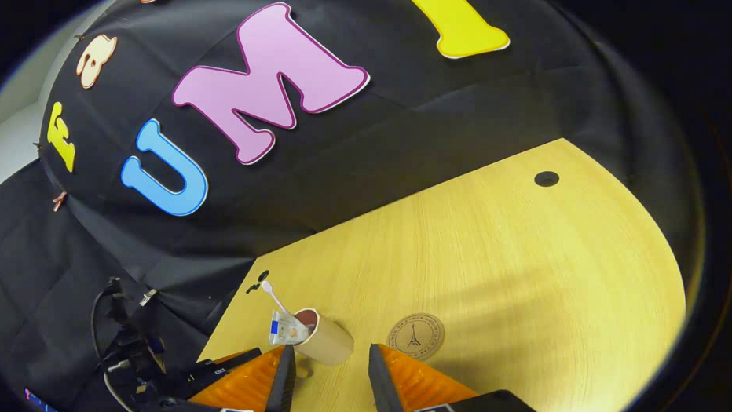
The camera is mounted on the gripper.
### What depth would a depth sensor at the camera report for the spot at column 277, row 231, in millimeters?
~718mm

### The spot at column 433, row 220 or the spot at column 214, row 193: which one is farther away from the camera?
the spot at column 214, row 193

### How far away from the viewer does the spot at column 502, row 120 sit, in millimeters?
~469mm

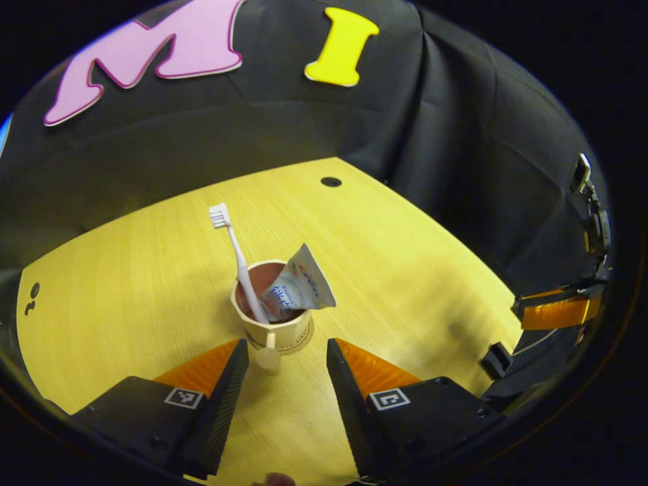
### What depth would a depth sensor at the camera report for the spot at column 174, row 373, in millimeters?
~71mm

### The spot at column 186, row 103 or the spot at column 314, row 120: which one is farther away from the camera?
the spot at column 314, row 120

### How far away from the viewer does the spot at column 370, row 298 sit, in millimeters?
~311mm

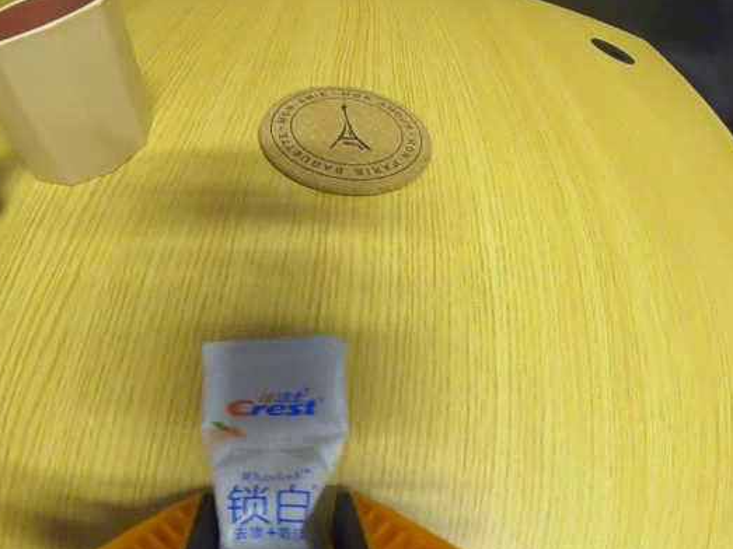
### What depth would a depth sensor at the camera report for the spot at column 498, row 387, in millimeters?
~170mm

### The spot at column 590, row 443 or the spot at column 332, row 41: which one is farther away from the camera?
the spot at column 332, row 41

### How far away from the viewer does the spot at column 34, row 160 sit, in millimeters?
~171mm

